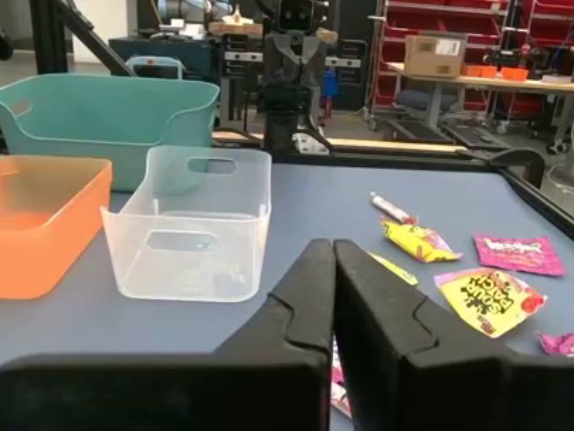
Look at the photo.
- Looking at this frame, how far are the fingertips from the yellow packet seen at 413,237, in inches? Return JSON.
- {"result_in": 15.7}
